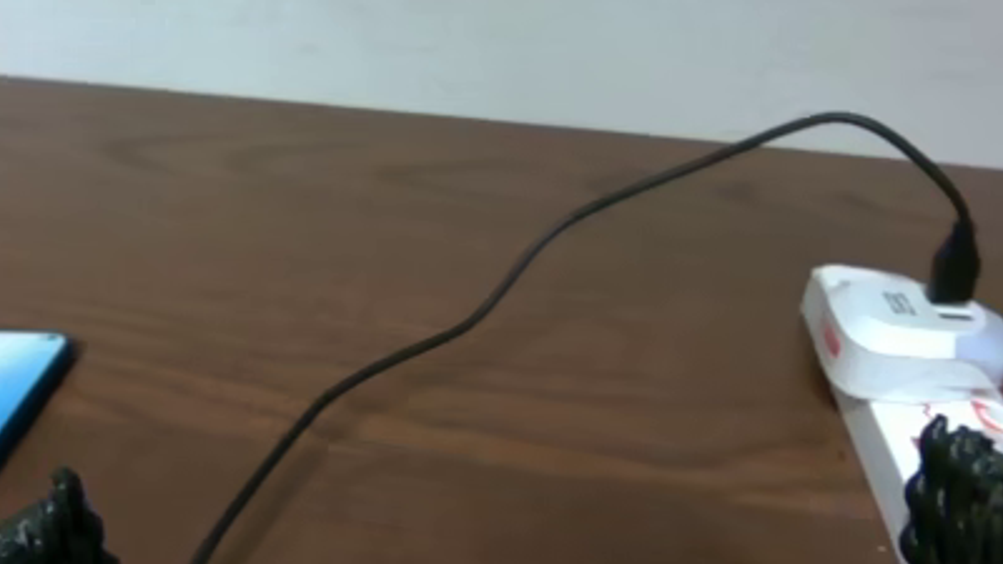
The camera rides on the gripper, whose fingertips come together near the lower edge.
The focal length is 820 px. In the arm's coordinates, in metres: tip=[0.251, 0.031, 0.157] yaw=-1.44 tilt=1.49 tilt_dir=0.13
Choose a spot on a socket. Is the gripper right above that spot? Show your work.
Socket: at (916, 349)
Where the gripper would land: below the picture
Error right in the picture ~ 0.175 m
Error up in the picture ~ 0.193 m
Picture right, in the arm's axes = (cos(yaw), sin(yaw)) = (cos(-1.44), sin(-1.44)) = (0.130, -0.991)
Picture up, in the arm's axes = (-sin(yaw), cos(yaw)) = (0.991, 0.130)
Move = error right * picture right + error up * picture up = 0.175 * (0.130, -0.991) + 0.193 * (0.991, 0.130) = (0.214, -0.148) m
New position = tip + move = (0.251, 0.031) + (0.214, -0.148) = (0.465, -0.117) m
Distance to move = sqrt(0.214**2 + (-0.148)**2) = 0.260 m
Lined up (within 0.02 m)? 0.260 >= 0.02, so no
